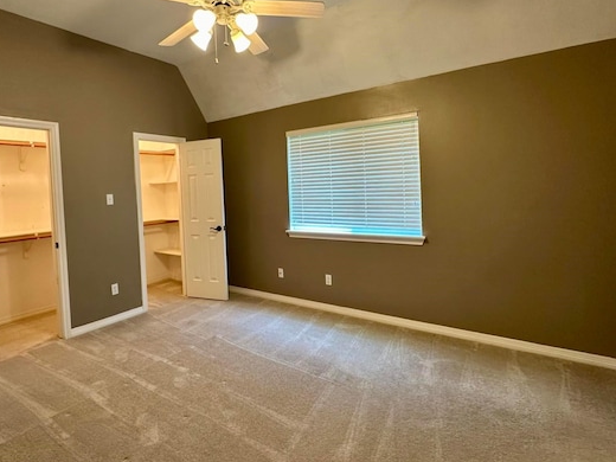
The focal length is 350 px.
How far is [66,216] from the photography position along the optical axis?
3634 millimetres

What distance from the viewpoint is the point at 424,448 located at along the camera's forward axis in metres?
1.87

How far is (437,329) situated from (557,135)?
1.97m

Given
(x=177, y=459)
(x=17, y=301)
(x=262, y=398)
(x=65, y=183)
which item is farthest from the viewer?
(x=17, y=301)

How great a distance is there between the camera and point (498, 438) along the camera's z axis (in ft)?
6.22

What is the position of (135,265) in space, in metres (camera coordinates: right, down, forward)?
(-1.98, 0.40, 4.25)

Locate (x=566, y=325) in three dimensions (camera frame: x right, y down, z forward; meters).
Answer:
(2.06, 0.75, 2.68)

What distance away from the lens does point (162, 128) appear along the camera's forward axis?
4.45 m

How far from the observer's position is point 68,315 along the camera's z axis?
3.63m

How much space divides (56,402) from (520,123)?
3.95m

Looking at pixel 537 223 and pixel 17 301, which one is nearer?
pixel 537 223

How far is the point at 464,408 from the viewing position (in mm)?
2177

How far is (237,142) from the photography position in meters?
4.71

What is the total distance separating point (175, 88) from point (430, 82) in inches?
125

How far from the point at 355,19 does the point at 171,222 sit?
4.04 m

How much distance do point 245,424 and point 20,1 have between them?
12.1ft

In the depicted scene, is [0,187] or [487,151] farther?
[0,187]

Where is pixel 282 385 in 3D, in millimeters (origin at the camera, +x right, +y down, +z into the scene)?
(-173, 1097, 2569)

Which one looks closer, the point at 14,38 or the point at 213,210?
the point at 14,38

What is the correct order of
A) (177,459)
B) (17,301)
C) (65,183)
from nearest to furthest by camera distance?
(177,459) < (65,183) < (17,301)

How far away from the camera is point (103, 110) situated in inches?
152

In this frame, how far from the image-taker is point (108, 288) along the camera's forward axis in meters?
3.99

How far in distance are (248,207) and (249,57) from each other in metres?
1.83
